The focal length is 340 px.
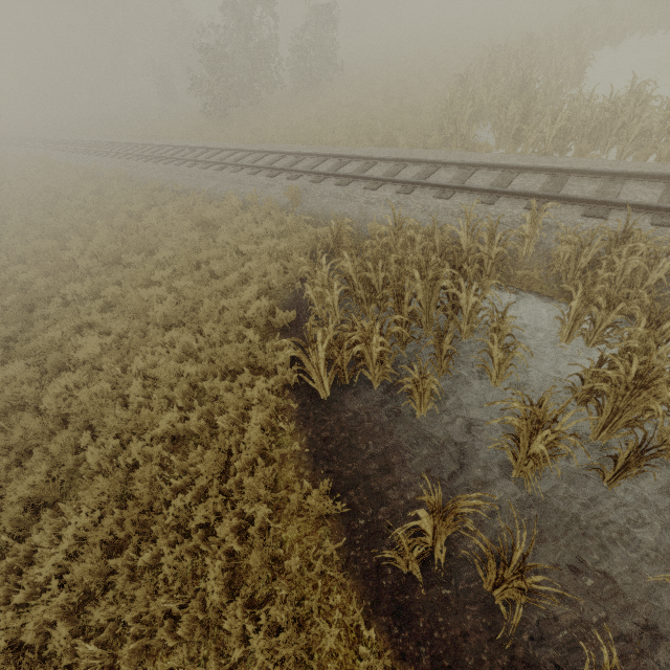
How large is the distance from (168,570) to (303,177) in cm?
1240

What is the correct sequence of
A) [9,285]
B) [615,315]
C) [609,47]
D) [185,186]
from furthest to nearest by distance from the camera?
1. [609,47]
2. [185,186]
3. [9,285]
4. [615,315]

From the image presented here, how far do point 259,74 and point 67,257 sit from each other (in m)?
21.4

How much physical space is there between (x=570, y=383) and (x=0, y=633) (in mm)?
8861

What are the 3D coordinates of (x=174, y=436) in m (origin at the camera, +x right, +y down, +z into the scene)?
(-3.08, 1.94, 6.43)

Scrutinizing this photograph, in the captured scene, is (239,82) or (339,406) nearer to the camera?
(339,406)

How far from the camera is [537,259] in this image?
7.36 meters

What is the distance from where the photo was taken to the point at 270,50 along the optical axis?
2356 centimetres

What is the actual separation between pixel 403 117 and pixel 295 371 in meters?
14.9

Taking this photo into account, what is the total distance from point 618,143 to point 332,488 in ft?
42.4

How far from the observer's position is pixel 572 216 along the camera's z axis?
7.72m

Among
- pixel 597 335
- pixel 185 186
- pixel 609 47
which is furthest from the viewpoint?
pixel 609 47

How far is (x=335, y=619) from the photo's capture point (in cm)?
407

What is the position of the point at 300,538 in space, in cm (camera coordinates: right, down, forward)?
(-48, 290, 477)

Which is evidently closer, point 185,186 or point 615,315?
point 615,315

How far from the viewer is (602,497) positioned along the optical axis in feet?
14.7

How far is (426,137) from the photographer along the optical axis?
1452 cm

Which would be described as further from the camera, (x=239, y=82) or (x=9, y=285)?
(x=239, y=82)

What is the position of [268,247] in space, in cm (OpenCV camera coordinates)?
(-199, -262, 1002)

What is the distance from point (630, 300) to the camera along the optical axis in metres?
5.24

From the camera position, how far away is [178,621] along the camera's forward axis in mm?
4371
